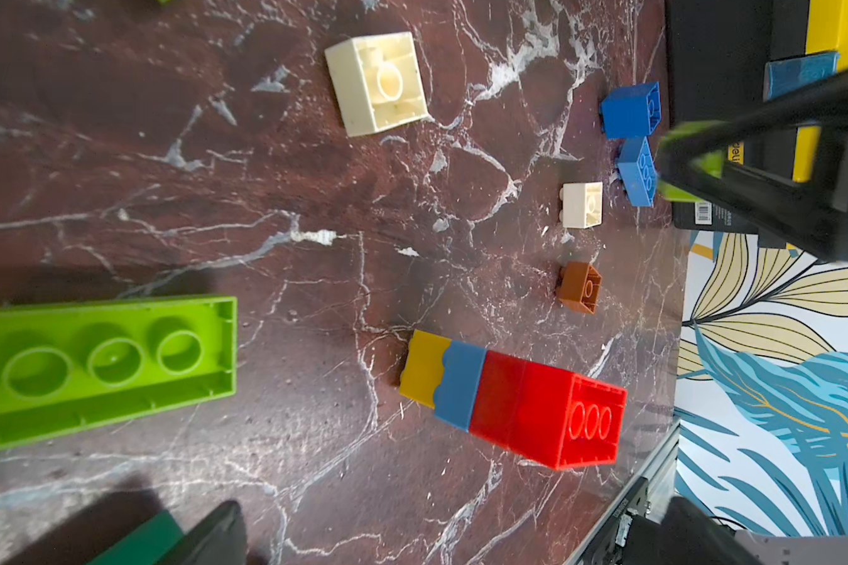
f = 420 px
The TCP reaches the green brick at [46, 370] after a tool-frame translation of 11 centimetres left, 2 centimetres up and 3 centimetres forward.
